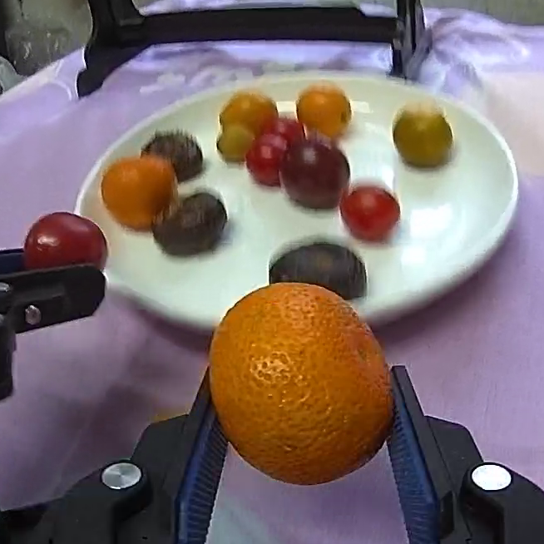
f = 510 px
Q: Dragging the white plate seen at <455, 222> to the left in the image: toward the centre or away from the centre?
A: toward the centre
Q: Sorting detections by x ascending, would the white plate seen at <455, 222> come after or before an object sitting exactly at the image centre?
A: after
